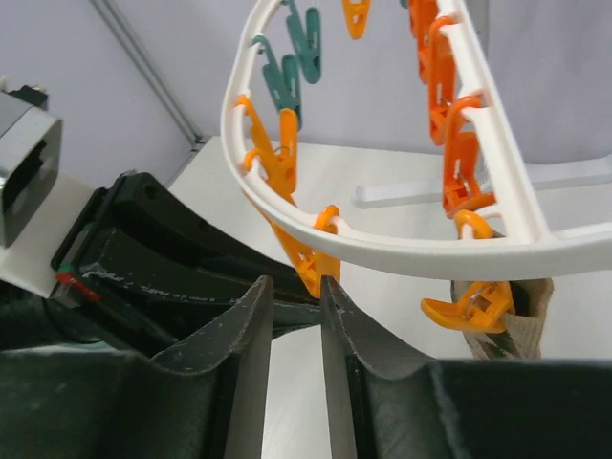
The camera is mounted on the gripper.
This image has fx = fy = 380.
How far into the scene is the spot at [129, 268], counting from the camera? A rough figure will do.
around 15 cm

The spot at [420, 316] or the spot at [358, 180], farther from camera?
the spot at [358, 180]

What depth would a depth sensor at the camera report for the spot at [338, 118]? A rough figure will do.
around 69 cm

